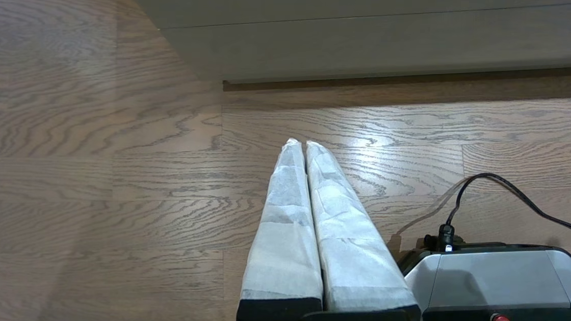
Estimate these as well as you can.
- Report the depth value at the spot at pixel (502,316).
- Maybe 57.5 centimeters.
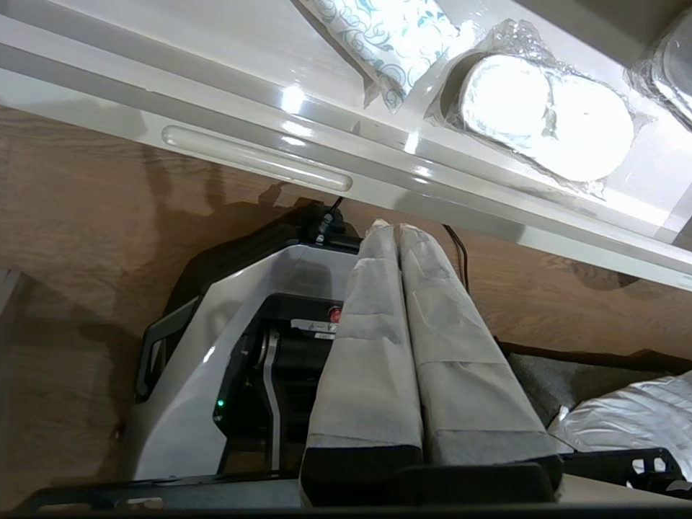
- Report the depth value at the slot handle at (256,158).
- Maybe 28.5 centimeters.
